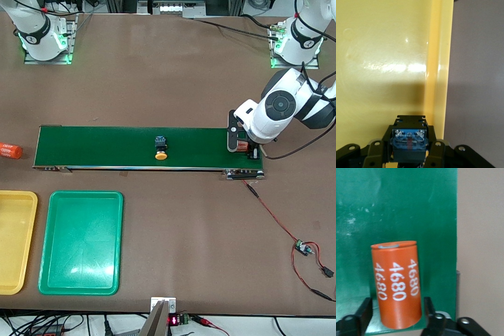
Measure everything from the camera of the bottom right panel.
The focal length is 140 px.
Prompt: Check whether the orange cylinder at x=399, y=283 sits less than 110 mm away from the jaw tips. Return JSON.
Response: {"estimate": true}

